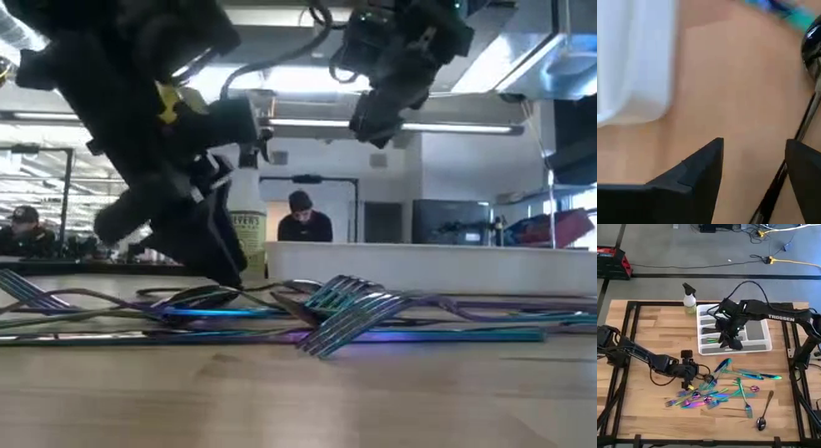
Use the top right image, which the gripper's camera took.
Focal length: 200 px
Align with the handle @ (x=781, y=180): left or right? right
